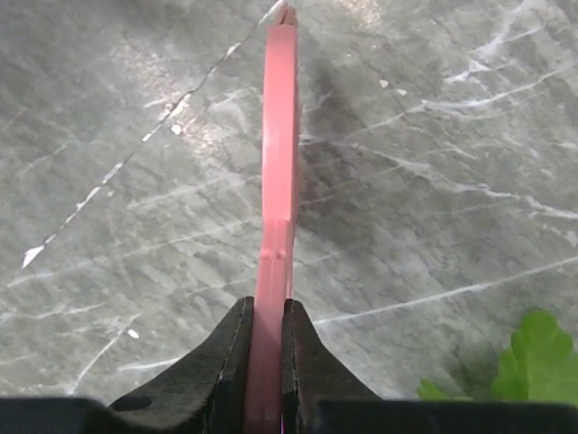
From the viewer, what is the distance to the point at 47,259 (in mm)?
336

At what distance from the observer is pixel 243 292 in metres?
0.32

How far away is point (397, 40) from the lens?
0.870 feet

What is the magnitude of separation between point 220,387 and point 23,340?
1.104ft

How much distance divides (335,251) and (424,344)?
7.9 cm

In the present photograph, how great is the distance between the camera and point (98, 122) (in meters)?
0.31

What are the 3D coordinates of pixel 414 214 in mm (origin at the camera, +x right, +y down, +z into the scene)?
(71, -1, 284)

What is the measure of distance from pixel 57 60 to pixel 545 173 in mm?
285

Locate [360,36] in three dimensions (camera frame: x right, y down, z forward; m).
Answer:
(0.038, -0.094, 0.268)

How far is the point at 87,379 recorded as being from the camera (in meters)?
0.35

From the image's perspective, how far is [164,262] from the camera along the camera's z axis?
0.32 m

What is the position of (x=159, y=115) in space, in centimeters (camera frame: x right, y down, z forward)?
(-7.6, -6.0, 29.9)

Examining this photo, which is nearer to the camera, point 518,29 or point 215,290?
point 518,29

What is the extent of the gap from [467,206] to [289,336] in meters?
0.20

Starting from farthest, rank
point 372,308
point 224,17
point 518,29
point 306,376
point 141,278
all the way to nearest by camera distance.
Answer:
point 141,278, point 372,308, point 224,17, point 518,29, point 306,376

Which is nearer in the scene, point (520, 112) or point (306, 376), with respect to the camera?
point (306, 376)

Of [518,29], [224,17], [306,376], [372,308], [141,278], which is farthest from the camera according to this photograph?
[141,278]

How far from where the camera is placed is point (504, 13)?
0.25 m

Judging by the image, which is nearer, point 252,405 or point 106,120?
point 252,405

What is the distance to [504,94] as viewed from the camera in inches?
10.29

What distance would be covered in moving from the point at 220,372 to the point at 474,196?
224 millimetres

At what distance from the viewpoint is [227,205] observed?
0.30 meters

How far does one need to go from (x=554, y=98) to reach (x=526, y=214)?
61mm
